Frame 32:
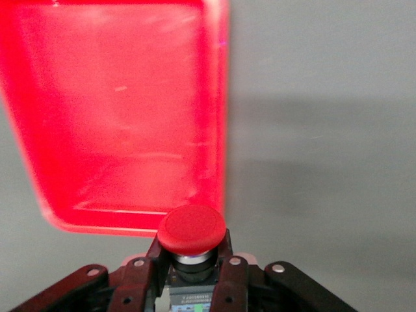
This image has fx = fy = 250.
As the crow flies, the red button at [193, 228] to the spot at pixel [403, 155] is 323 mm.
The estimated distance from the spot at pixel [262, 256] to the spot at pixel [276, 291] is 337 mm.
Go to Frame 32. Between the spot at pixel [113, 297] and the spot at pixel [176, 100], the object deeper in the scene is the spot at pixel [176, 100].
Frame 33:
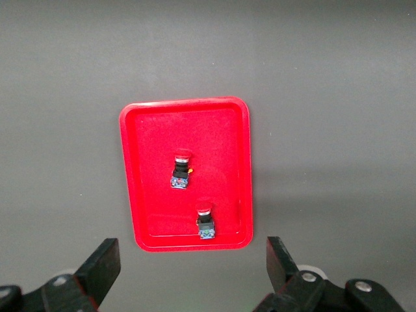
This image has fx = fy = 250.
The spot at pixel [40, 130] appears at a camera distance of 552 mm.
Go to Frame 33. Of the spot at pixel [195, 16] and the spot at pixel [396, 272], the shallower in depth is the spot at pixel [195, 16].
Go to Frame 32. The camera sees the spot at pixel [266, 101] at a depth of 307 mm.
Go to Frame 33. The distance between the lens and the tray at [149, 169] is 561 mm.
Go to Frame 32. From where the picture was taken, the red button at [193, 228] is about 133 mm away.
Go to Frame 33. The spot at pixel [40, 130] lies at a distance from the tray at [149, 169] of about 256 mm.
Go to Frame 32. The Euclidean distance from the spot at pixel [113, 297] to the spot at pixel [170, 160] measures 267 mm.
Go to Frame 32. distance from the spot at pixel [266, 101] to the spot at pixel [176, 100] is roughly 110 mm
